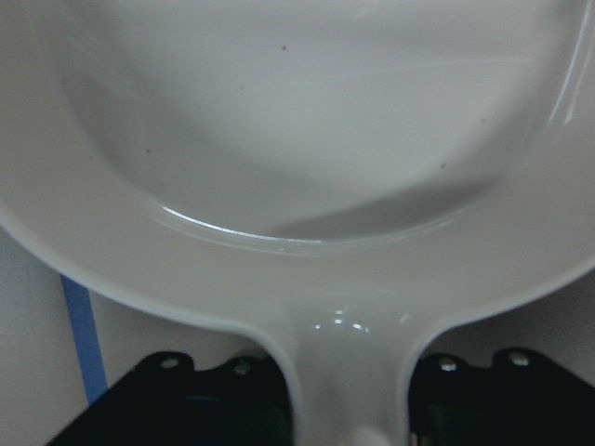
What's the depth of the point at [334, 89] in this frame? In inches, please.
6.5 in
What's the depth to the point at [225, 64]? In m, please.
0.162 m
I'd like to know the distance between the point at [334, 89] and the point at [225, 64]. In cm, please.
4.2 cm
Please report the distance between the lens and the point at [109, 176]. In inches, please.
6.3 in
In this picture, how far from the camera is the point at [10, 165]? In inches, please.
4.8 in
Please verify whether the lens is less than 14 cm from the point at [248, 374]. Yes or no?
yes
